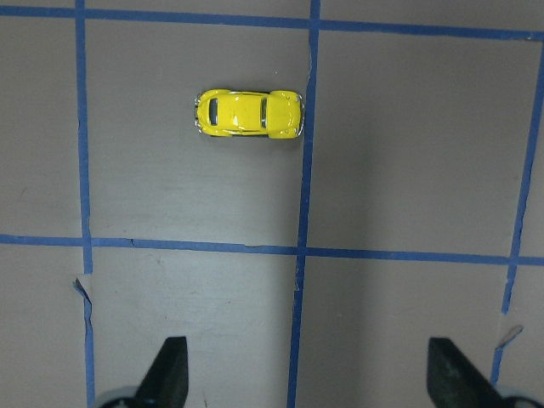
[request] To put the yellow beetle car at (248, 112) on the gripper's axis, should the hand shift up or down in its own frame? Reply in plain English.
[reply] In the gripper frame, pointing straight at the yellow beetle car at (248, 112) requires the gripper to move up.
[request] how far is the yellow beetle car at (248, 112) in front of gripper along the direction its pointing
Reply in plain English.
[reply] The approach-axis offset between the TCP and the yellow beetle car at (248, 112) is 23.9 cm.
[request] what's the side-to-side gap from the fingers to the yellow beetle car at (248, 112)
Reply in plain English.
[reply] The horizontal offset in the image from the tool tip to the yellow beetle car at (248, 112) is 3.8 cm left.
